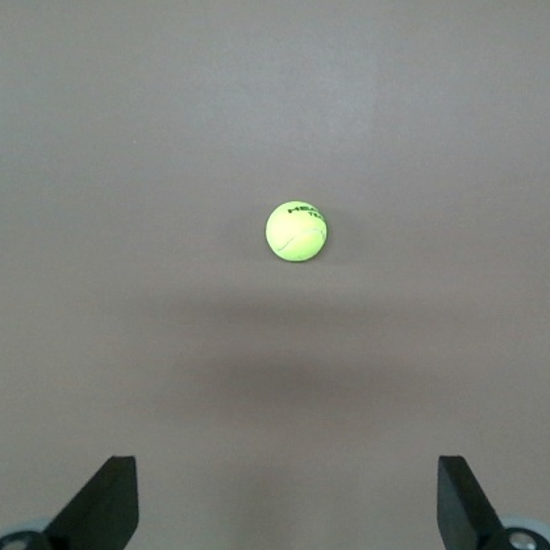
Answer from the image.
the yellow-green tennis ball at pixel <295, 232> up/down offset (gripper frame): 70 mm up
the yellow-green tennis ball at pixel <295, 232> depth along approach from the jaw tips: 381 mm
